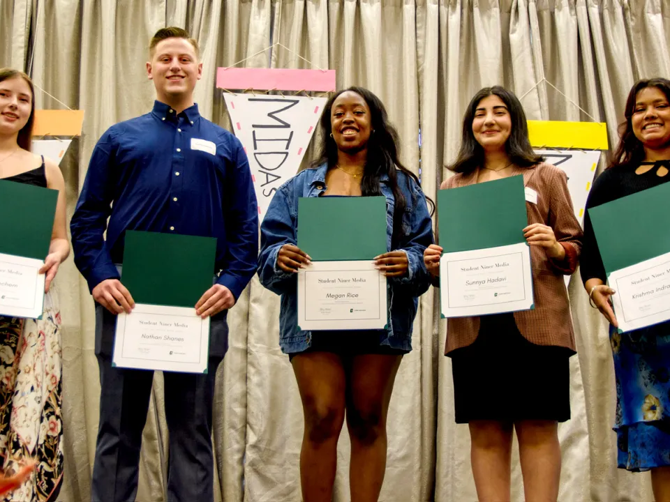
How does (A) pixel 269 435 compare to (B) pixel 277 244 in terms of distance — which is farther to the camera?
(A) pixel 269 435

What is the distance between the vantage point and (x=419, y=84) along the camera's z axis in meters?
3.38

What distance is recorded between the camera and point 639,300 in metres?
1.82

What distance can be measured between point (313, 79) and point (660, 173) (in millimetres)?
1659

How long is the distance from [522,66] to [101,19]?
1.97 meters

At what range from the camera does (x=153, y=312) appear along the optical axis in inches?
71.8

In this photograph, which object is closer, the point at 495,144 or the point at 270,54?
the point at 495,144

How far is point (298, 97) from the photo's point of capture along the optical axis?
3206 millimetres

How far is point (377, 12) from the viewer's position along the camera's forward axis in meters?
3.41

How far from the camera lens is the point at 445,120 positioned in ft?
10.9

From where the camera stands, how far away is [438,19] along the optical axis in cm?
345

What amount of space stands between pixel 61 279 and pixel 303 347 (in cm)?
157

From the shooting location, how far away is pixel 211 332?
1.90 m

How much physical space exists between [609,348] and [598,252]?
48.5 inches

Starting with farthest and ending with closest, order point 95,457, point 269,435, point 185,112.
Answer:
point 269,435 → point 185,112 → point 95,457

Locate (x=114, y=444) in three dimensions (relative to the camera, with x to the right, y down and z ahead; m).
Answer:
(-0.55, 0.48, 1.80)

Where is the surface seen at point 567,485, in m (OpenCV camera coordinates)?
(0.94, 0.95, 2.90)

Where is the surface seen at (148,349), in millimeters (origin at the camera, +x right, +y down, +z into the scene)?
(-460, 243, 1783)

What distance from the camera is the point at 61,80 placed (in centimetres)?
326

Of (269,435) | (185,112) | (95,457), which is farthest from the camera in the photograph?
(269,435)

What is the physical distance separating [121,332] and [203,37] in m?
1.94

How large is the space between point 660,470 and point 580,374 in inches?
44.9

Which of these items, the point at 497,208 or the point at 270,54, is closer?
the point at 497,208
